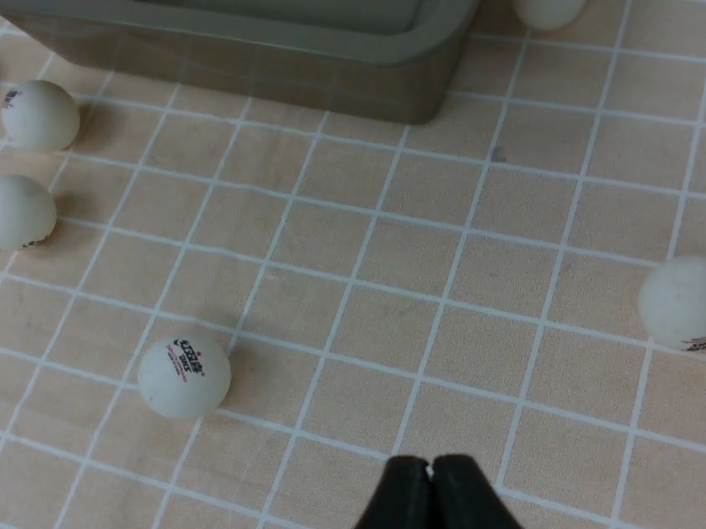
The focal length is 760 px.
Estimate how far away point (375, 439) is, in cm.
34.0
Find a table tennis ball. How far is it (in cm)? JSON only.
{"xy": [692, 295], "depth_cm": 30.0}
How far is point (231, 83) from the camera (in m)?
0.41
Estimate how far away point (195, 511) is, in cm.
34.2
